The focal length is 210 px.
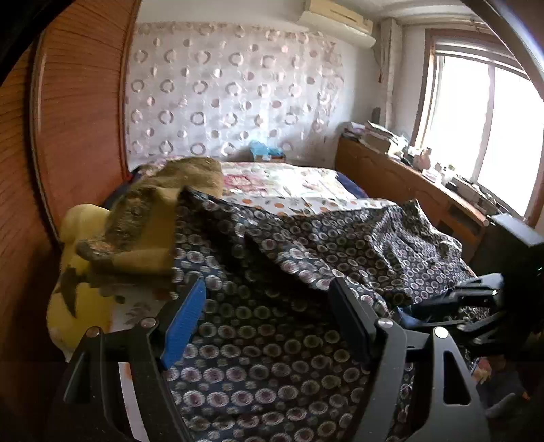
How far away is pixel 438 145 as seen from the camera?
1.443m

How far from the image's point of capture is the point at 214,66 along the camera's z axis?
4.889 feet

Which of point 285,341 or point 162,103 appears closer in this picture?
point 285,341

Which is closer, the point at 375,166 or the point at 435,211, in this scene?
the point at 435,211

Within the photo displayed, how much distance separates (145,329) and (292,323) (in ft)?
0.535

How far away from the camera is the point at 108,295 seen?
187mm

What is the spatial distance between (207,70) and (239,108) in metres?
0.525

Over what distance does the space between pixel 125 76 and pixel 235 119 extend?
4.136ft

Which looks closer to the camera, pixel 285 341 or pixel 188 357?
pixel 188 357

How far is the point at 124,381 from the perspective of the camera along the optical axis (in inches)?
4.52

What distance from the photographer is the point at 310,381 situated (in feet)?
0.486

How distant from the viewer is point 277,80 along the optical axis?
67.23 inches

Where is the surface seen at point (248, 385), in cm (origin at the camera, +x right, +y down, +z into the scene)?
(-1.6, 13.0, 14.1)

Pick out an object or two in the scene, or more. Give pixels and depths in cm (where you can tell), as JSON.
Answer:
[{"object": "folded olive-brown blanket", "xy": [159, 211], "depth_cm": 26.8}, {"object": "yellow cloth", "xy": [78, 245]}, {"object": "pale curtain", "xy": [231, 91], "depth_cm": 168.6}, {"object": "air conditioner", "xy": [336, 20]}, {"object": "bright window", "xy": [476, 112]}, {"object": "reddish wooden wardrobe", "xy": [78, 112]}]

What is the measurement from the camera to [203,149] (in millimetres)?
1947

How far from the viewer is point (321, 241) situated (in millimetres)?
326

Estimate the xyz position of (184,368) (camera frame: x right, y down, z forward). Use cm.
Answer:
(-7.1, 12.0, 14.4)

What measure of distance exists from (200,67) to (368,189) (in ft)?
6.578
